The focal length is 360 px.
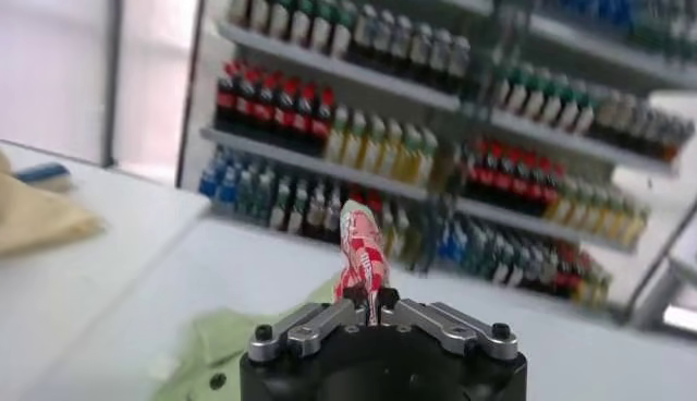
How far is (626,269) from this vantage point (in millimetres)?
1660

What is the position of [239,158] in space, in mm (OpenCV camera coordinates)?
(-479, -209, 1569)

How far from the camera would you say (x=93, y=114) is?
1.92 meters

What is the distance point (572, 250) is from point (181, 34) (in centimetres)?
219.7

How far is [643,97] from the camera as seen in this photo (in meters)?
1.69

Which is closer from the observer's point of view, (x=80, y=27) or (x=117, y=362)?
(x=117, y=362)

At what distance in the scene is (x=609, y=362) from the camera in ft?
1.86

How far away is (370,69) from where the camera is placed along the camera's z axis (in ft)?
4.32

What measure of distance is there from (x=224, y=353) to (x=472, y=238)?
1.36 metres

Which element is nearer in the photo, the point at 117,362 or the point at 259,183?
the point at 117,362

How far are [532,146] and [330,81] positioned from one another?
3.271 ft

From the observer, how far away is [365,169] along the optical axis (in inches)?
55.39

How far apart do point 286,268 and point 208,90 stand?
1.09 m

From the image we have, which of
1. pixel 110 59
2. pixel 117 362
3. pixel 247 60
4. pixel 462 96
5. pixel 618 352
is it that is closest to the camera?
pixel 117 362

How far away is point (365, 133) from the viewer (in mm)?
1393

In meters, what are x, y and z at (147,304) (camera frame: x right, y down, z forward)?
(-0.223, 0.109, 0.396)

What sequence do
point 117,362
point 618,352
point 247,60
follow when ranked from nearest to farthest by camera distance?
point 117,362 < point 618,352 < point 247,60

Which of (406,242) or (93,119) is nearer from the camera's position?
(406,242)

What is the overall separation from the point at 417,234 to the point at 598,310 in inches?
36.40

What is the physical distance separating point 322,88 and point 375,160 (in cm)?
39.9

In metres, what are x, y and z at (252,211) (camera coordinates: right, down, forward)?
(-0.386, 0.022, 1.437)

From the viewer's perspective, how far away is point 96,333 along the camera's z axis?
344mm

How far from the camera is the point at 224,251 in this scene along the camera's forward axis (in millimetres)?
529
